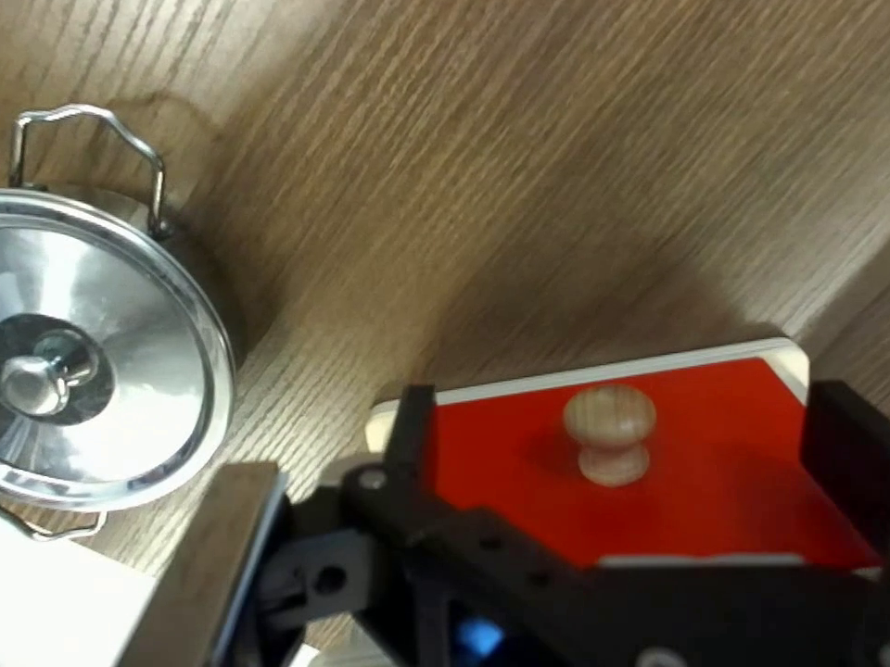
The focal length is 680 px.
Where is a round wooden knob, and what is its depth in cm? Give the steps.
Pixel: (609, 415)
Opposite edges: (609, 385), (609, 485)
Apparent span = 485 - 385 = 100 px
Actual span: about 2.8 cm
Distance from the camera = focal length * actual span / apparent span = 680 * 2.8 / 100 = 19.0 cm
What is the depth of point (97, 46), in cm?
18.4
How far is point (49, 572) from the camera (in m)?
1.21
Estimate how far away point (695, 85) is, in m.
0.19
